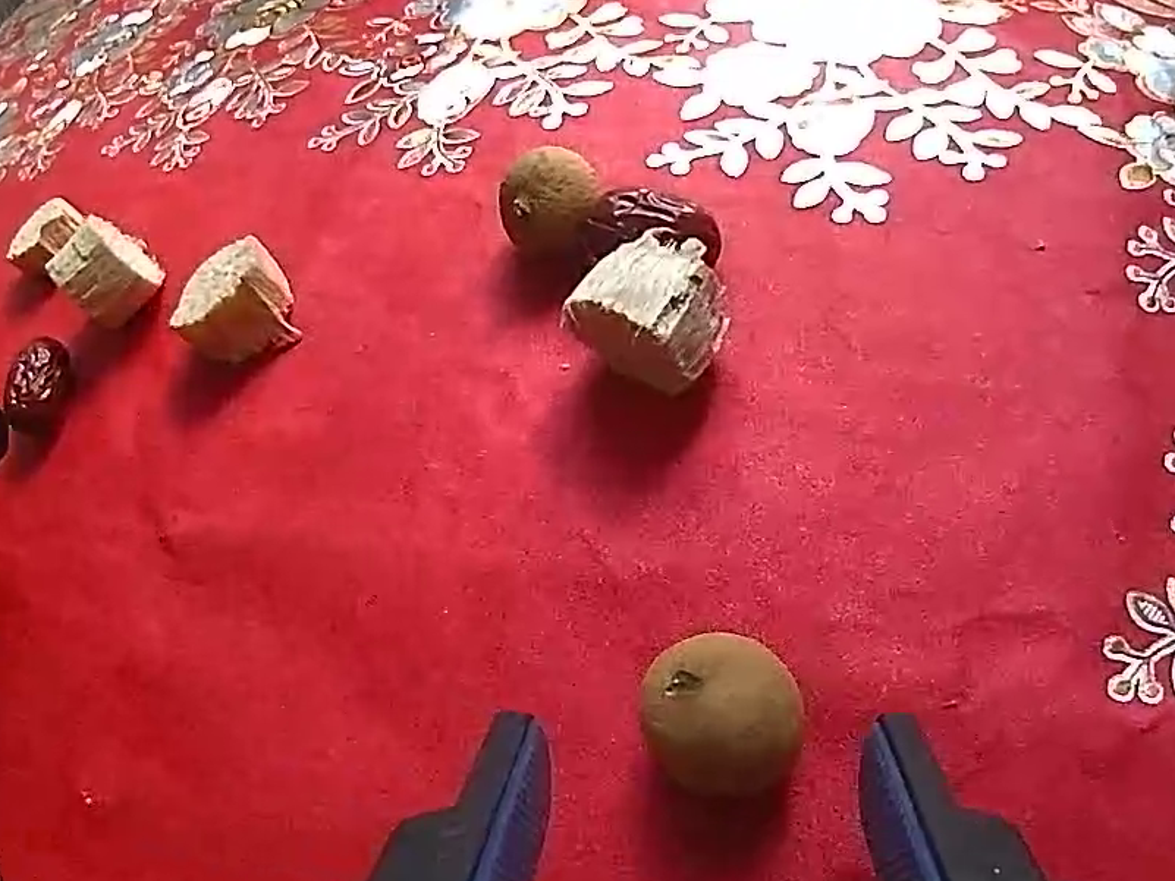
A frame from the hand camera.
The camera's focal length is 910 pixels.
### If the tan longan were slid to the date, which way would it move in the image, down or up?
Up.

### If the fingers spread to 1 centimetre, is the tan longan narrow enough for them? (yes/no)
No.

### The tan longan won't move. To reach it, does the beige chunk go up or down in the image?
Down.

